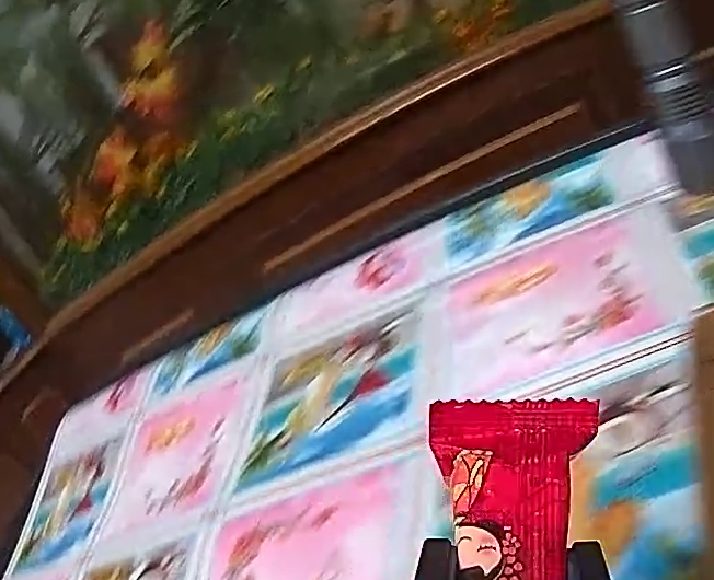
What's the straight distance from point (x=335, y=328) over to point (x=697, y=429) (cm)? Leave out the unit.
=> 31.7
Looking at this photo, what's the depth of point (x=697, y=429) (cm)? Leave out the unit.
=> 20.2
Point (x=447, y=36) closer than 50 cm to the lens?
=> no
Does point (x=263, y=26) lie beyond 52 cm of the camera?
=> yes
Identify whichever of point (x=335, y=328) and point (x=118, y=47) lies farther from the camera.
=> point (x=118, y=47)
